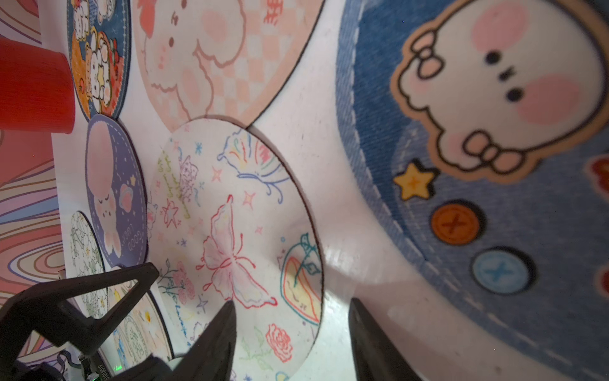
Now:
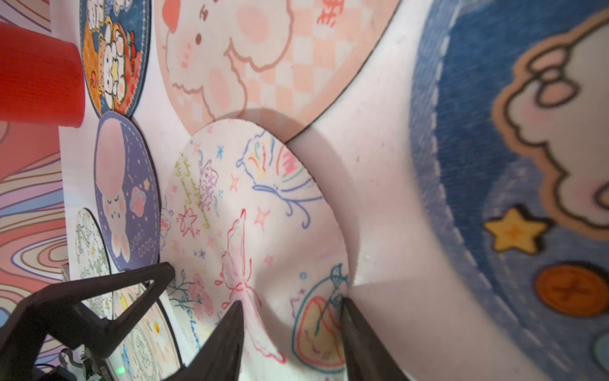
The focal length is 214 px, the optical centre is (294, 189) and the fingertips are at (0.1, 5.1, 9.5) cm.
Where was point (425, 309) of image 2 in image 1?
[360, 258]
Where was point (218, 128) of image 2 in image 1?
[194, 127]
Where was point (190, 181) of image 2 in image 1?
[171, 176]
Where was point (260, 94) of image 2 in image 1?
[224, 87]
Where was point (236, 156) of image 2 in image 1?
[216, 151]
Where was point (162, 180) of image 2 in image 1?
[147, 176]
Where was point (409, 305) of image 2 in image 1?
[348, 257]
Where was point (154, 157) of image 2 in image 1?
[139, 154]
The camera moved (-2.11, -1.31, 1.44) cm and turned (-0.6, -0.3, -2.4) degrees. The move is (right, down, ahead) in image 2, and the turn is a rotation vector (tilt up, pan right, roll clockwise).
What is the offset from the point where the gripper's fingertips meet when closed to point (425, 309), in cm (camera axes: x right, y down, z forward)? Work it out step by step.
Same point in image 1: (360, 258)
Lens distortion: small
With the camera's turn undone = (360, 258) rotated by (0.6, 0.3, 2.4) degrees = (358, 258)
Disparity in x = 358 - 425 = -67 px
Pixels from centre = 358 - 294 = 64 px
Depth = (focal length × move right - pixels from centre × move ahead) / disparity = (214 × (-2.11) - 64 × 1.44) / (-67) = (-451.54 - 92.16) / (-67) = -543.7 / (-67) = 8.1 cm
Right of the camera ≈ 5.0 cm
Down from the camera ≈ 4.3 cm
From the fingertips = (right, down, depth) - fingertips = (5.0, 4.3, 8.1) - (0.1, 5.1, 9.5) = (4.9, -0.8, -1.4) cm
Between the fingers? maybe
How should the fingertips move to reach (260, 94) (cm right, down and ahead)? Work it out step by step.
Same point in image 1: (224, 87)
Lens distortion: small
With the camera's turn undone = (224, 87) rotated by (0.6, 0.3, 2.4) degrees = (229, 82)
Disparity in x = 229 - 260 = -31 px
Pixels from centre = 229 - 294 = -65 px
Depth = (focal length × move right - pixels from centre × move ahead) / disparity = (214 × (-2.11) - (-65) × 1.44) / (-31) = (-451.54 - (-93.6)) / (-31) = -357.94 / (-31) = 11.5 cm
Right of the camera ≈ -1.8 cm
Down from the camera ≈ -4.8 cm
From the fingertips = (right, down, depth) - fingertips = (-1.8, -4.8, 11.5) - (0.1, 5.1, 9.5) = (-1.9, -9.9, 2.0) cm
Between the fingers? no
